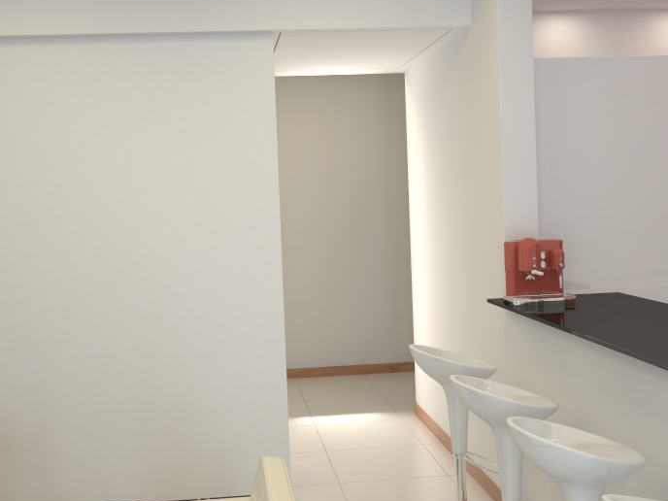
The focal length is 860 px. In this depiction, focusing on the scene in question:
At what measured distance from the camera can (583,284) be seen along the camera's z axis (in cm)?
491

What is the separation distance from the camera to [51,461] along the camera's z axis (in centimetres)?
496

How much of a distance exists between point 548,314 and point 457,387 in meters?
0.72

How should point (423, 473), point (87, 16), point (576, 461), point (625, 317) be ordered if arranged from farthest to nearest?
point (423, 473)
point (87, 16)
point (625, 317)
point (576, 461)

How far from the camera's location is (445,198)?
19.1 feet

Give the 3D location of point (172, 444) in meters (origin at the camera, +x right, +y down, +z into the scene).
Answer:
(-0.95, 1.14, 5.04)

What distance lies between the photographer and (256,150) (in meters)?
5.01

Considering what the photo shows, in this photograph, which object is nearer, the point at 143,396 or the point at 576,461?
the point at 576,461

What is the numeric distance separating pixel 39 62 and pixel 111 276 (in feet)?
4.22

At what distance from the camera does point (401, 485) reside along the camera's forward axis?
210 inches

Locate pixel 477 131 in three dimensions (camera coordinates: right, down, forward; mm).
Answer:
(837, -697, 5048)

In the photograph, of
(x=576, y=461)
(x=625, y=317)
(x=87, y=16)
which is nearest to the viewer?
(x=576, y=461)

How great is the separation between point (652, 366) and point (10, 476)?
3.63 meters

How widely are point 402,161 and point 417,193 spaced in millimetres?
2016

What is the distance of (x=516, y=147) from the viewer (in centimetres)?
464

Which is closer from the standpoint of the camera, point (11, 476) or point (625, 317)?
point (625, 317)

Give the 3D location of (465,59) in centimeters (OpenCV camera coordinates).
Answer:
(79, -115, 521)

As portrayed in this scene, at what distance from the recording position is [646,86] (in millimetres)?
4897

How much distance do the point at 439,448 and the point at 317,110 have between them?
3769mm

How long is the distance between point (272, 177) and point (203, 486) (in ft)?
6.14

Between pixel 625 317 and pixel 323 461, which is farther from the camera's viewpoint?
pixel 323 461

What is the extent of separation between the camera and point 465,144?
529 centimetres

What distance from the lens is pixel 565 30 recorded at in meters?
6.86
